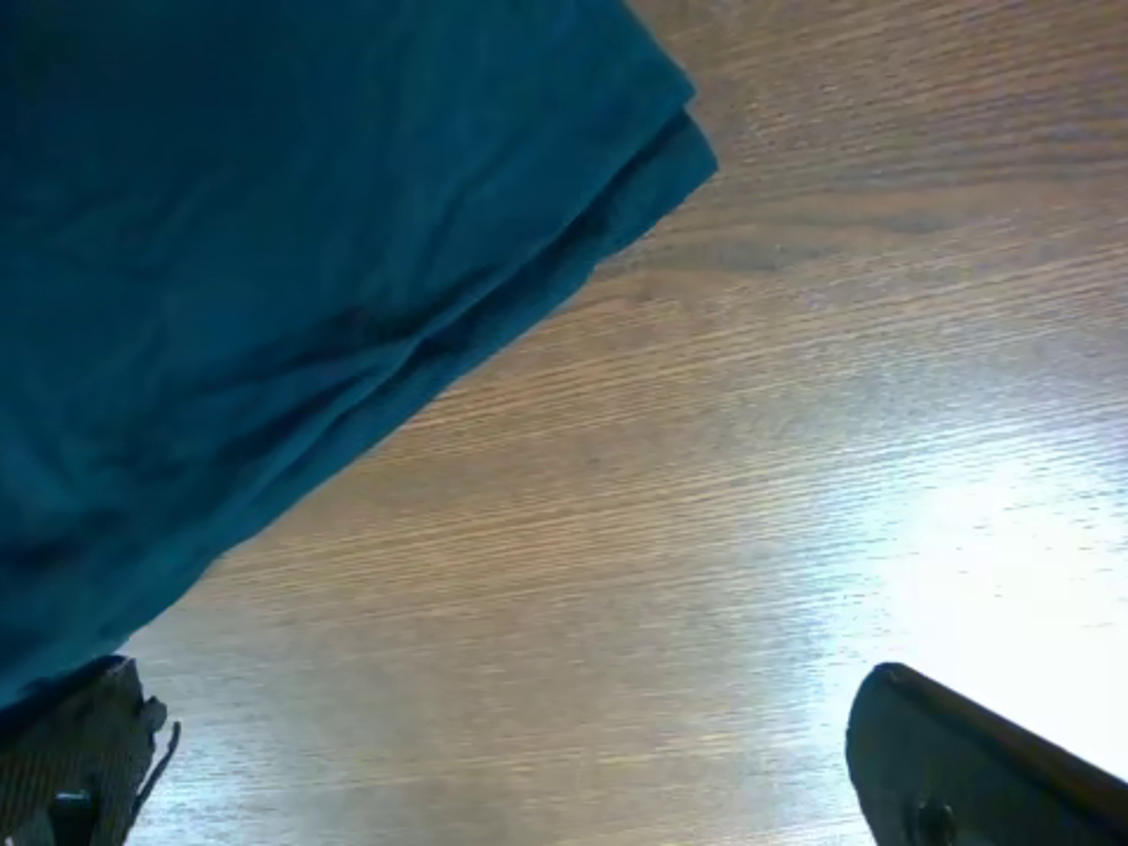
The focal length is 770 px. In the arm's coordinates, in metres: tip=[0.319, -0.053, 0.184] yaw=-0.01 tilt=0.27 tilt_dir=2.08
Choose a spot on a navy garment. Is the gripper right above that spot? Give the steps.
Navy garment: pixel (158, 226)
Going straight down, the gripper lands at: (572, 413)
Offset right in the image ≈ -0.159 m
Offset up in the image ≈ 0.067 m
Image right, in the arm's axes = (cos(yaw), sin(yaw)) = (cos(-0.01), sin(-0.01)) = (1.000, -0.010)
Image up, in the arm's axes = (-sin(yaw), cos(yaw)) = (0.010, 1.000)
Move = offset right × image right + offset up × image up = -0.159 × (1.000, -0.010) + 0.067 × (0.010, 1.000) = (-0.158, 0.069) m
Goal = tip + move = (0.319, -0.053) + (-0.158, 0.069) = (0.161, 0.016) m
Distance to move = √((-0.158)² + 0.069²) = 0.172 m
Lined up (within 0.02 m)? 0.172 ≥ 0.02, so no
